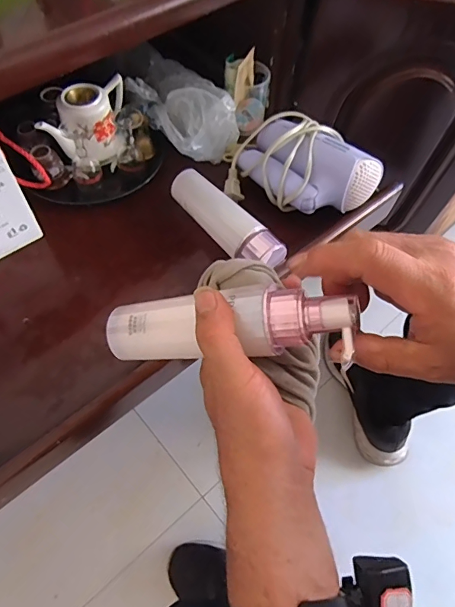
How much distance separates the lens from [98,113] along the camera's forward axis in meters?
0.534

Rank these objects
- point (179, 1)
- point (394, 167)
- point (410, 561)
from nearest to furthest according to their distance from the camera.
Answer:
point (179, 1)
point (410, 561)
point (394, 167)

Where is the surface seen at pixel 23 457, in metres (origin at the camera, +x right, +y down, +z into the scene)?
(-0.177, 0.134, 0.381)

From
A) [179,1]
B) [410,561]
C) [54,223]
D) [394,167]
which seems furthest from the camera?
[394,167]

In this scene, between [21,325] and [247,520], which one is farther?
[21,325]

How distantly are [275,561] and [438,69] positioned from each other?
0.640 meters

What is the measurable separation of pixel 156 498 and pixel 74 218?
55.0 centimetres

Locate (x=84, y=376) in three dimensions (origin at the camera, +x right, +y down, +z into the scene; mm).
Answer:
(-143, 73, 437)

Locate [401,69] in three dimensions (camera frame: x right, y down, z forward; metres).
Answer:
(0.240, -0.322, 0.603)

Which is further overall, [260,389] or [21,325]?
[21,325]

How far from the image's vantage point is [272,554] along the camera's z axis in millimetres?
240

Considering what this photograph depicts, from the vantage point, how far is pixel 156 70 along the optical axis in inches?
23.41

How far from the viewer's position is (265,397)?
26.1 centimetres

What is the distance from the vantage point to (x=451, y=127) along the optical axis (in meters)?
0.702

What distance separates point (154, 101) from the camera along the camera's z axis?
23.17 inches

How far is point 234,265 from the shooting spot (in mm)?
318

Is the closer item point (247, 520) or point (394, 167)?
point (247, 520)

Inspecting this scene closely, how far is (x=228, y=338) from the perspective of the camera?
10.34 inches

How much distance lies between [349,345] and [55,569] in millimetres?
726

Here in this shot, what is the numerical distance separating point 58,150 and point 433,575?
0.895m

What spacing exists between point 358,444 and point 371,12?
0.741 metres

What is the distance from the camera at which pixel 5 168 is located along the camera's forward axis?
0.436 m

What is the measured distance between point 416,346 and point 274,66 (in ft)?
1.730
